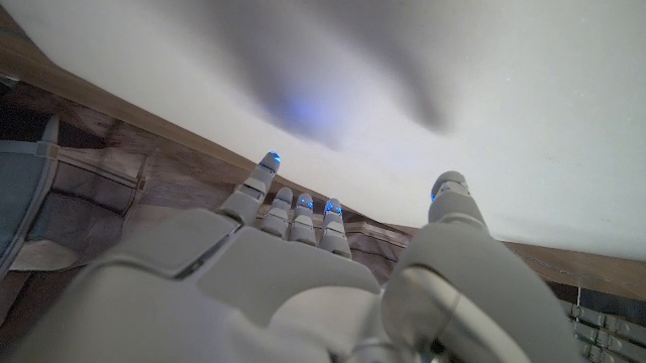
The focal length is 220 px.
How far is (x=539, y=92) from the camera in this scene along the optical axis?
10.7 cm

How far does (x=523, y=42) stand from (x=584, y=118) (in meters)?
0.061

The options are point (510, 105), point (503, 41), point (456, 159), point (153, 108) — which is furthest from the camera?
point (153, 108)

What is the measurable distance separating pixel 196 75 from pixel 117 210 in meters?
0.436

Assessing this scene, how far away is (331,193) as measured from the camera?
44.1 centimetres

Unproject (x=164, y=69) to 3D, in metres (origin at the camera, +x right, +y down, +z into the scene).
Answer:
(-0.138, -0.094, 0.190)

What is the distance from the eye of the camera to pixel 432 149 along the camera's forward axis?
18.2 cm

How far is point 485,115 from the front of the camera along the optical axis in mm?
131

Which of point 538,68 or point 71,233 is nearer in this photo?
point 538,68

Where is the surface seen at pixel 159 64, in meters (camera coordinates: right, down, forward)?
(-0.137, -0.095, 0.184)

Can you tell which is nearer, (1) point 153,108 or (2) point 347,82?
(2) point 347,82

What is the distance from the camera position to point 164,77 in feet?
0.667

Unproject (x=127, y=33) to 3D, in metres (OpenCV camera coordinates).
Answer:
(-0.144, -0.104, 0.162)

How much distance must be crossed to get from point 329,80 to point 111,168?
56.6 cm

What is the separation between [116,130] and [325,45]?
61.2 cm

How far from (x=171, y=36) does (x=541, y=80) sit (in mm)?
212

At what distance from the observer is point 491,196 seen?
0.232m

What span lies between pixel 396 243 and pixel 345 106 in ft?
2.109

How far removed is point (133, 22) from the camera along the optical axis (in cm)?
14.9

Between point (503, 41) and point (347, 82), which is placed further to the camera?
point (347, 82)

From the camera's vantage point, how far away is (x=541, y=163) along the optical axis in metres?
0.158

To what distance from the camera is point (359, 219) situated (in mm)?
689

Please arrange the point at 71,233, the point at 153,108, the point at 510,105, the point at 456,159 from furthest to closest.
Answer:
the point at 71,233
the point at 153,108
the point at 456,159
the point at 510,105
